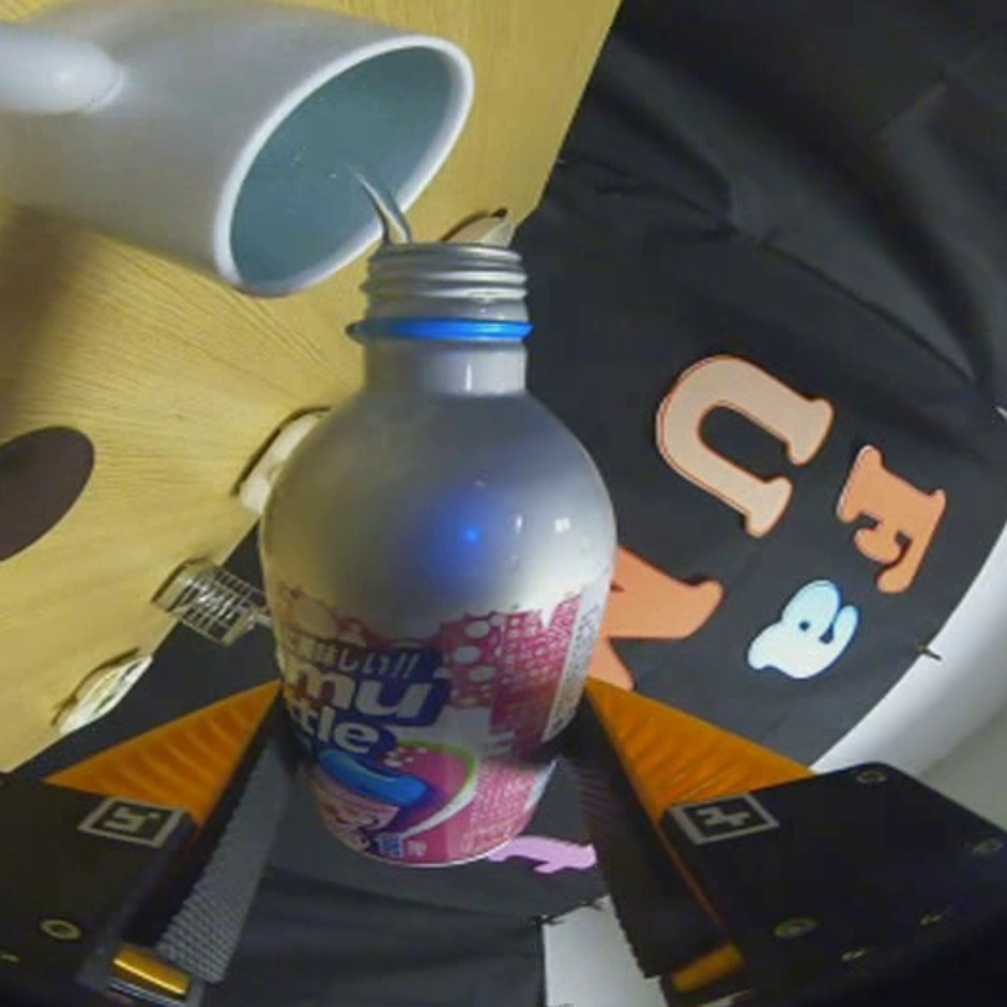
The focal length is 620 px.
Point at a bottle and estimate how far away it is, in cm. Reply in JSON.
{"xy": [435, 517], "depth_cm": 9.2}
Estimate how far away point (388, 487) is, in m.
0.095
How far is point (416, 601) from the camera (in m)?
0.092
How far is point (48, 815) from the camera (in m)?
0.064
